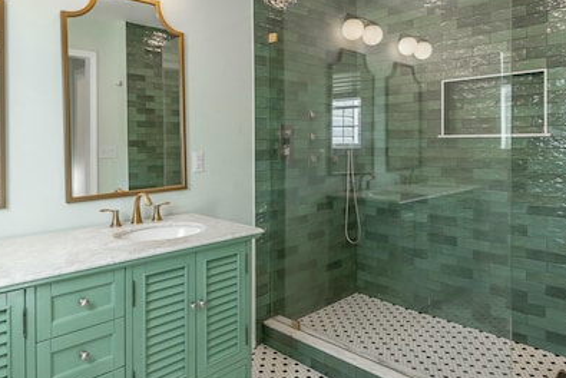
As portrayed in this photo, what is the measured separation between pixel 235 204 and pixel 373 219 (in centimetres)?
98

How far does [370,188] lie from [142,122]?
1.58 metres

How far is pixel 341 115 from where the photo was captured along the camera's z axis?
2775mm

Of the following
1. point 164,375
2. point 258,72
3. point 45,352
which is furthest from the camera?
point 258,72

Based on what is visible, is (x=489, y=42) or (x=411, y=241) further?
(x=411, y=241)

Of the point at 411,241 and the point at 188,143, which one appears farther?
the point at 411,241

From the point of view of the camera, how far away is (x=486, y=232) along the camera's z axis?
232 cm

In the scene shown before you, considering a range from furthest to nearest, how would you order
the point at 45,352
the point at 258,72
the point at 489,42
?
the point at 258,72
the point at 489,42
the point at 45,352

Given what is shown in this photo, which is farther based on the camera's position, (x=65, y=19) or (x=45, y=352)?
(x=65, y=19)

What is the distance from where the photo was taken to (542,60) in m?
2.50

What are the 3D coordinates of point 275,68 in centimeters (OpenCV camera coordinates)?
(-5, -81, 267)

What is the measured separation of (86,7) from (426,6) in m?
1.80

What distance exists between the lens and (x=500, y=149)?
7.25 feet

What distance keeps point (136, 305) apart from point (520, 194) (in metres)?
2.36

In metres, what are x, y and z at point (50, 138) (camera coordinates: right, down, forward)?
(-1.00, -0.22, 1.69)

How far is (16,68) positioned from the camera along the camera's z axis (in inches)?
61.5

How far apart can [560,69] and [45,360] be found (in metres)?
2.89

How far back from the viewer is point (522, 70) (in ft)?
8.42

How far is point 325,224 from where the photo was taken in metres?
2.96

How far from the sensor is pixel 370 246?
2949mm

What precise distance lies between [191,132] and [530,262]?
7.26ft

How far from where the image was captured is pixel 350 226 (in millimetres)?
2988

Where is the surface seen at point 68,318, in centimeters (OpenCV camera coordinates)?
(-68, 40, 130)
